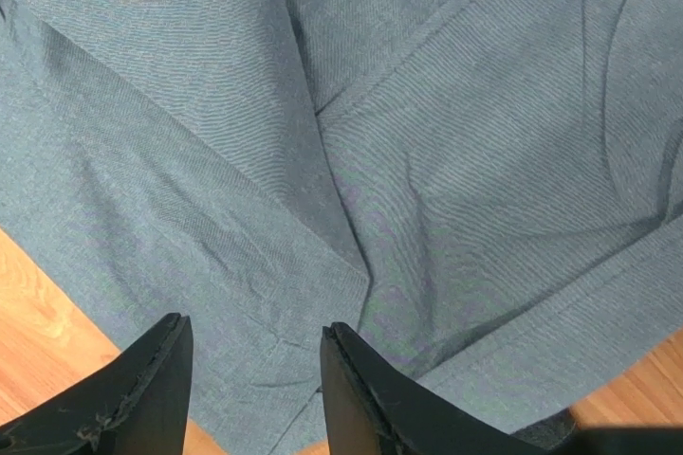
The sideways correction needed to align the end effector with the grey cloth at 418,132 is 56 millimeters right.
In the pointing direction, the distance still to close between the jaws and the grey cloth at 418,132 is 86 millimeters.
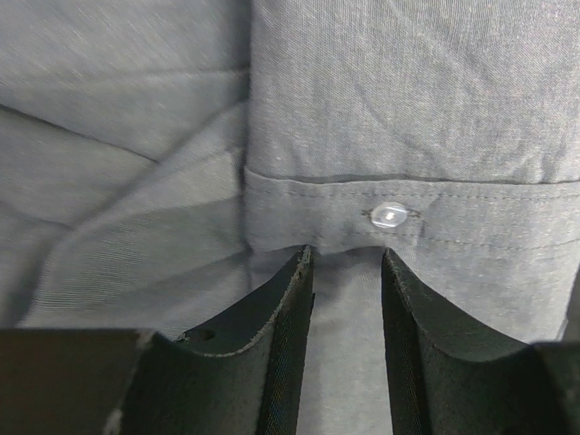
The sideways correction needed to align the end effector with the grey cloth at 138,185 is 65 millimeters left.
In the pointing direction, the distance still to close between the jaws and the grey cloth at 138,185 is 7 millimeters.
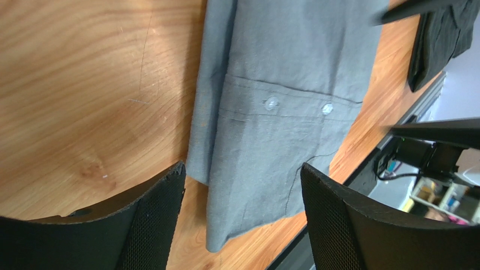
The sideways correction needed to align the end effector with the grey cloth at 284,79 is 32 millimeters right.
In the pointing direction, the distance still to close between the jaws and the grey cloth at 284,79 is 78 millimeters.
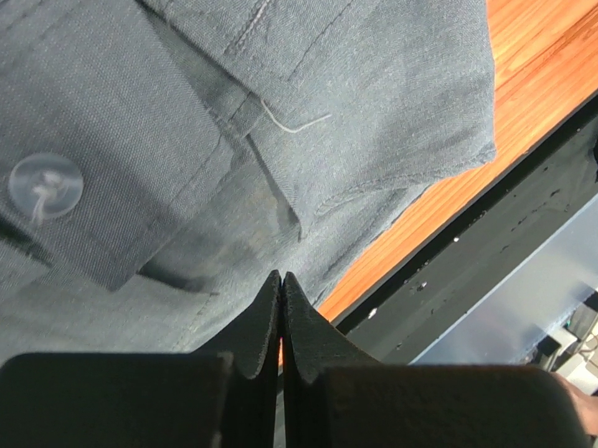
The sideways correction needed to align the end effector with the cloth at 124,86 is 31 millimeters left.
